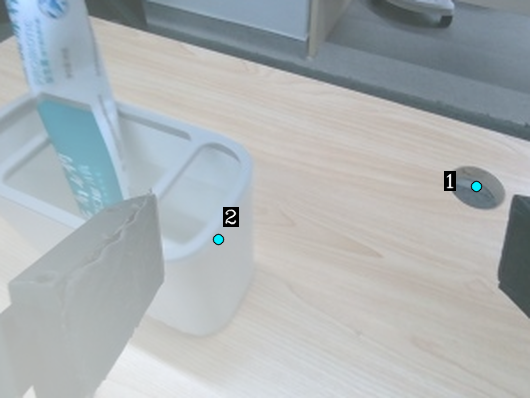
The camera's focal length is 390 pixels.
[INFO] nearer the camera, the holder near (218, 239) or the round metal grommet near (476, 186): holder
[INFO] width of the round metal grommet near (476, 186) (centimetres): 5
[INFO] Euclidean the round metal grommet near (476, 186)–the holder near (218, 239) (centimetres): 27
